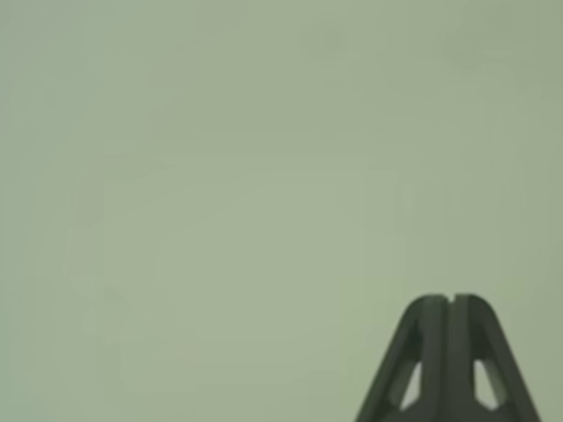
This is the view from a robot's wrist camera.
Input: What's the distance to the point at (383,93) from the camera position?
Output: 0.608 metres
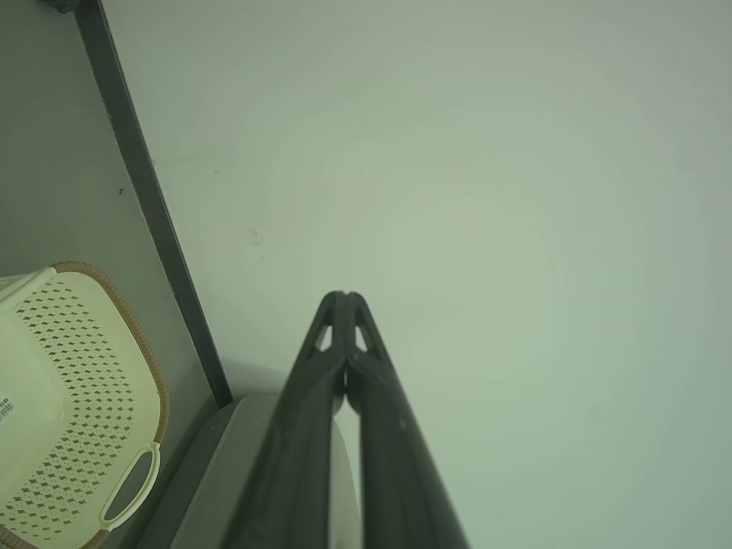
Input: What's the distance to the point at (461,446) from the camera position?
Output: 0.871 metres
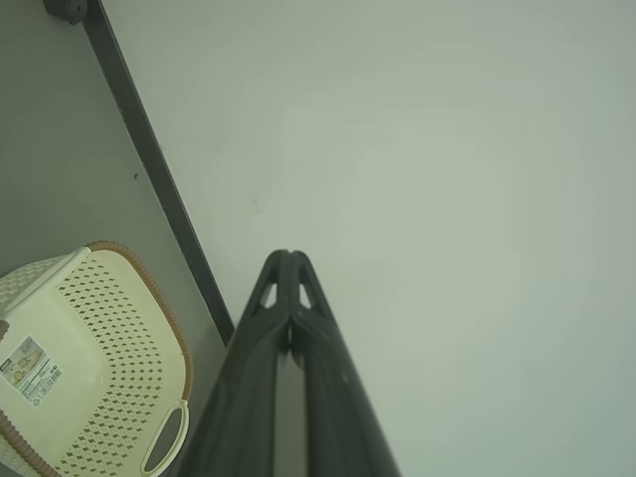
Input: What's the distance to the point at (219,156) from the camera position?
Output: 0.678 metres
